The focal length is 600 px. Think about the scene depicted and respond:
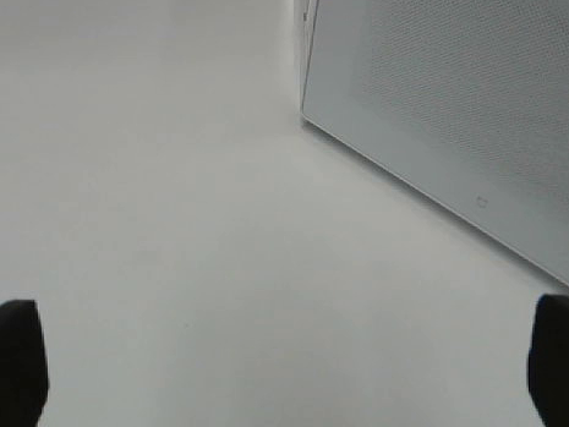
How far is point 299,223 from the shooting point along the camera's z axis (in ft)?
1.464

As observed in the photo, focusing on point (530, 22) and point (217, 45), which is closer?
point (530, 22)

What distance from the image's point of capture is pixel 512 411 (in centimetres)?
36.3

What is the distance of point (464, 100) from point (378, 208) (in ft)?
0.352

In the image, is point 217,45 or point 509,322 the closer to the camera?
point 509,322

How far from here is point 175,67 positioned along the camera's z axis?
556 millimetres

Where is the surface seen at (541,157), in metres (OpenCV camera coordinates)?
(0.161, -0.035, 0.377)

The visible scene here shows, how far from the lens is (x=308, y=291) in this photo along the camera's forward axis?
0.409 metres

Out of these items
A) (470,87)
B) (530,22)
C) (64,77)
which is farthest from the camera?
(64,77)

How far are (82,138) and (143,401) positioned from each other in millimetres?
231

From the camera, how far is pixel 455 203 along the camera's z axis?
1.473 feet

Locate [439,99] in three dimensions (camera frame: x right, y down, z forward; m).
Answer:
(0.105, -0.077, 0.403)

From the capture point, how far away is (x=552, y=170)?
0.377m

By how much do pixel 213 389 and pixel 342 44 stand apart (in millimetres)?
244

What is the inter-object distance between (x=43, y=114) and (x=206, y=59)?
0.507 ft

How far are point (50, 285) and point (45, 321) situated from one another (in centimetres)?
2.6

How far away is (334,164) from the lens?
0.485 metres

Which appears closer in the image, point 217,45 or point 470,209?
point 470,209

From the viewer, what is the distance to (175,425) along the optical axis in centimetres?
34.8

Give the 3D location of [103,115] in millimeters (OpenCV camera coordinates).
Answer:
(-152, -83, 509)

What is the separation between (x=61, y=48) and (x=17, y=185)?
17.3 cm

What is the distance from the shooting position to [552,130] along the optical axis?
361 mm

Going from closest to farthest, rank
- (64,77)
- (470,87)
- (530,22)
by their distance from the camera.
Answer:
(530,22), (470,87), (64,77)
